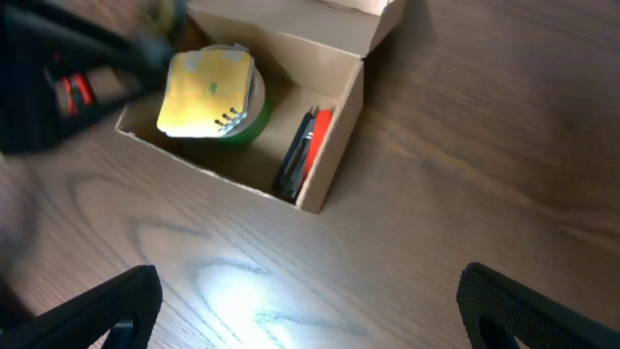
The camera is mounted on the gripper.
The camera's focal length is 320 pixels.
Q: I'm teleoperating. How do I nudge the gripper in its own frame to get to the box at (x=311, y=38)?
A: right: 0.002 m; up: 0.065 m; forward: 0.220 m
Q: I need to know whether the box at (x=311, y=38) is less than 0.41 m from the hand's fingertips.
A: yep
